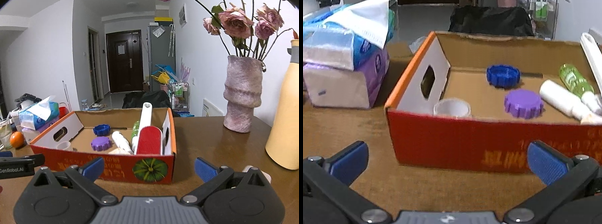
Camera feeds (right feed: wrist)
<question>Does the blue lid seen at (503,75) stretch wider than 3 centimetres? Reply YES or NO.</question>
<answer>YES.</answer>
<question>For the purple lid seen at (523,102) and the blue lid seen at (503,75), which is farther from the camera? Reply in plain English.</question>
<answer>When the purple lid seen at (523,102) and the blue lid seen at (503,75) are compared by camera distance, the farther is the blue lid.</answer>
